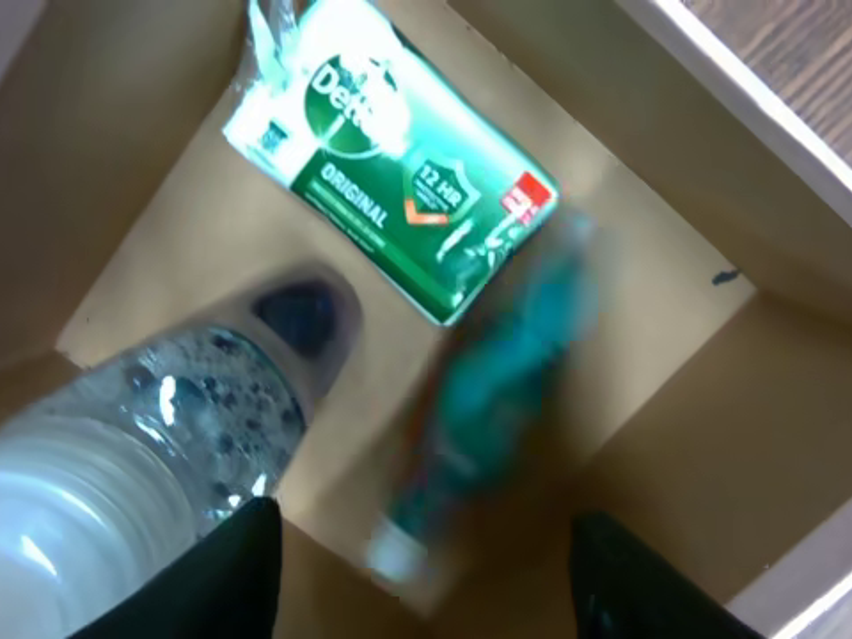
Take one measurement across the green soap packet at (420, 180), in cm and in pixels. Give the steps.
True size ≈ 8.9 cm
Edges: (271, 46), (506, 257)
Size in pixels = √((506 − 271)² + (257 − 46)²) = 316 px
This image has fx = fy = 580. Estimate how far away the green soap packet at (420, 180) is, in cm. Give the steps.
Distance from the camera = focal length × true size ÷ size in pixels = 580 × 8.9 ÷ 316 = 16.3 cm
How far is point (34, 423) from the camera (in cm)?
9.7
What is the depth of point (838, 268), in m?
0.120
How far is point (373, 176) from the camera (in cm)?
16.4
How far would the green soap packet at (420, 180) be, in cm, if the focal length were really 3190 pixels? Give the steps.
Distance from the camera = focal length × true size ÷ size in pixels = 3190 × 8.9 ÷ 316 = 89.8 cm
